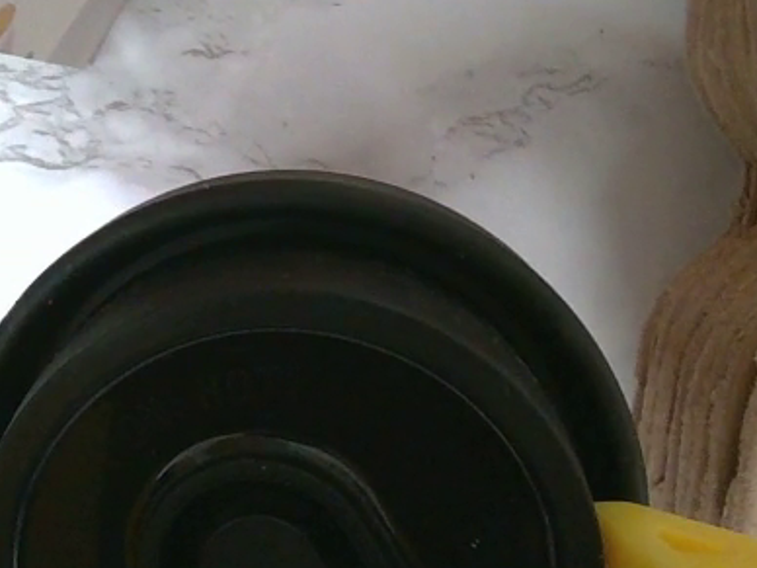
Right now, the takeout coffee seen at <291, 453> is 17 millimetres from the gripper tips.
